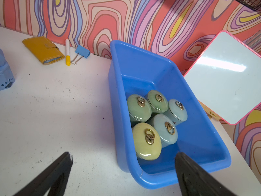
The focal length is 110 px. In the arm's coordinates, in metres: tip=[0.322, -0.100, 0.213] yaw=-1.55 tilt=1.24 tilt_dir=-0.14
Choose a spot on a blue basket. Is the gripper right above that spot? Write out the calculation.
Blue basket: at (143, 68)
Going straight down, the gripper lands at: (84, 183)
Gap right in the picture: about 0.155 m
Gap up in the picture: about 0.380 m
Picture right, in the arm's axes = (cos(yaw), sin(yaw)) = (cos(-1.55), sin(-1.55)) = (0.021, -1.000)
Picture up, in the arm's axes = (-sin(yaw), cos(yaw)) = (1.000, 0.021)
Move = gap right * picture right + gap up * picture up = 0.155 * (0.021, -1.000) + 0.380 * (1.000, 0.021) = (0.383, -0.147) m
Goal = tip + move = (0.322, -0.100) + (0.383, -0.147) = (0.705, -0.247) m
Distance to move = sqrt(0.383^2 + (-0.147)^2) = 0.410 m
Lined up (within 0.02 m)? 0.410 >= 0.02, so no
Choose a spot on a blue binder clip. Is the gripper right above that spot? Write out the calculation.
Blue binder clip: at (82, 51)
Going straight down, the gripper lands at: (84, 183)
Gap right in the picture: about -0.103 m
Gap up in the picture: about 0.398 m
Picture right, in the arm's axes = (cos(yaw), sin(yaw)) = (cos(-1.55), sin(-1.55)) = (0.021, -1.000)
Picture up, in the arm's axes = (-sin(yaw), cos(yaw)) = (1.000, 0.021)
Move = gap right * picture right + gap up * picture up = -0.103 * (0.021, -1.000) + 0.398 * (1.000, 0.021) = (0.396, 0.111) m
Goal = tip + move = (0.322, -0.100) + (0.396, 0.111) = (0.718, 0.011) m
Distance to move = sqrt(0.396^2 + 0.111^2) = 0.411 m
Lined up (within 0.02 m)? 0.411 >= 0.02, so no
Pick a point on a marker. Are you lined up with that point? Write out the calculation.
Marker: at (67, 50)
Going straight down, the gripper lands at: (84, 183)
Gap right in the picture: about -0.153 m
Gap up in the picture: about 0.370 m
Picture right, in the arm's axes = (cos(yaw), sin(yaw)) = (cos(-1.55), sin(-1.55)) = (0.021, -1.000)
Picture up, in the arm's axes = (-sin(yaw), cos(yaw)) = (1.000, 0.021)
Move = gap right * picture right + gap up * picture up = -0.153 * (0.021, -1.000) + 0.370 * (1.000, 0.021) = (0.367, 0.161) m
Goal = tip + move = (0.322, -0.100) + (0.367, 0.161) = (0.689, 0.061) m
Distance to move = sqrt(0.367^2 + 0.161^2) = 0.401 m
Lined up (within 0.02 m)? 0.401 >= 0.02, so no
